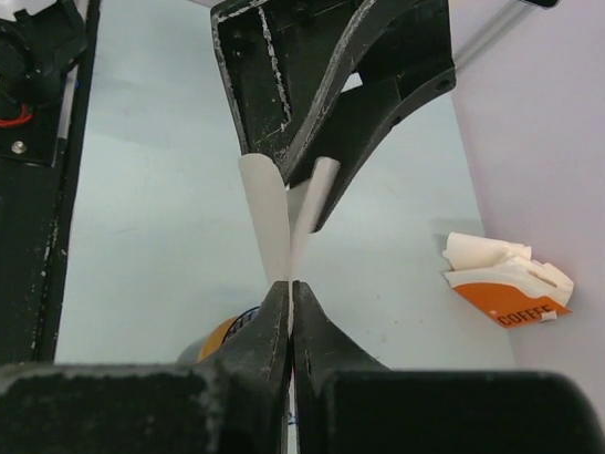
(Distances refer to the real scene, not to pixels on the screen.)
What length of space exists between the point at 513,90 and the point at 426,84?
2.338ft

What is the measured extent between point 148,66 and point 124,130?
0.393ft

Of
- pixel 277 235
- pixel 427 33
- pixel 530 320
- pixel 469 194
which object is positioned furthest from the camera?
pixel 469 194

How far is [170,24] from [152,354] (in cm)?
50.8

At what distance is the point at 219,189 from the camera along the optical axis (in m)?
0.611

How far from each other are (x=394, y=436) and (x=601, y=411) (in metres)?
0.770

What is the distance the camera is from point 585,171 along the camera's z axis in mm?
691

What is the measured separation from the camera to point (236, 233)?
596mm

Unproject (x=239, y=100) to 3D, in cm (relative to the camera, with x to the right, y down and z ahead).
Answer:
(-2.7, -5.4, 18.5)

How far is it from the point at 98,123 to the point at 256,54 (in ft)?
1.511

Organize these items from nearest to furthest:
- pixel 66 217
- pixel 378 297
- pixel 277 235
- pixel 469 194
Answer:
pixel 277 235 → pixel 66 217 → pixel 378 297 → pixel 469 194

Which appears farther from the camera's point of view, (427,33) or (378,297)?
(378,297)

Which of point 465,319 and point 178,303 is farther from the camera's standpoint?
point 465,319

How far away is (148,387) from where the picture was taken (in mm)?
33

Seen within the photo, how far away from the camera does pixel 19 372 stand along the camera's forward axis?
3.4cm

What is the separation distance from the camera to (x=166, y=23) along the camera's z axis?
68.4cm

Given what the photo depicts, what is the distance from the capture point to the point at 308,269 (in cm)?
62.5

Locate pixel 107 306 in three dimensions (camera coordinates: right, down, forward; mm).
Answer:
(-223, 90, 486)

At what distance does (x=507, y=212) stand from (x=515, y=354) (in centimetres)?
25.9

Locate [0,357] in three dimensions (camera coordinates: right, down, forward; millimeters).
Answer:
(-302, 130, 418)

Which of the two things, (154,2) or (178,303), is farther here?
(154,2)

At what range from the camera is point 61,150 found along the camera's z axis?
52.9 cm

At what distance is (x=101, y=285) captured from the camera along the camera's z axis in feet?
1.613
